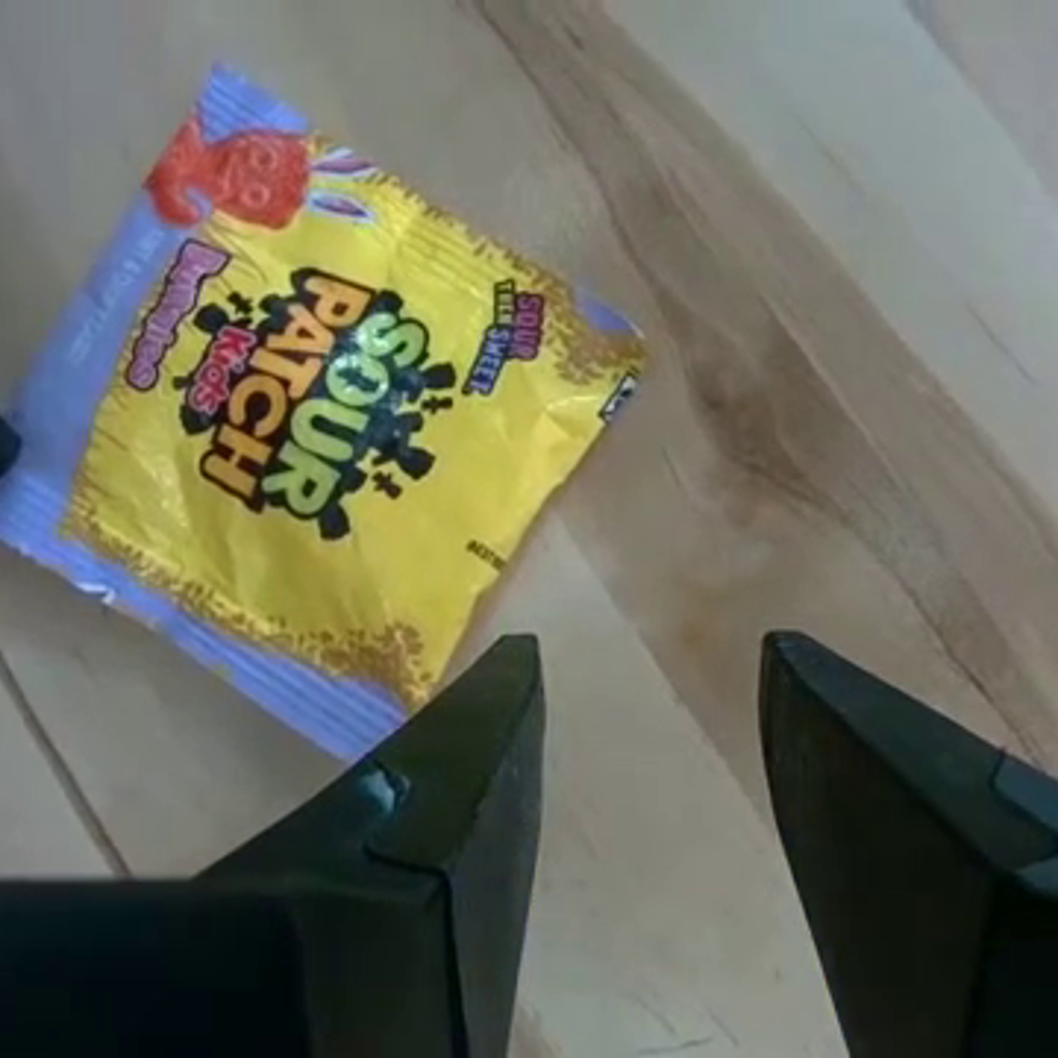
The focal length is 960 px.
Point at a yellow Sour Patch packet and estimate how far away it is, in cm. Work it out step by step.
Position in the image: (368, 380)
Edge pixels: (182, 613), (436, 210)
Apparent size = √((436 - 182)² + (613 - 210)²) = 476 px
True size ≈ 7.2 cm
Depth = focal length × true size / apparent size = 960 × 7.2 / 476 = 14.5 cm
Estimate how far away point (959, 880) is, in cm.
6.6
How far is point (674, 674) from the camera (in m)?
0.141
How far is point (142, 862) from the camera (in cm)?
14.5
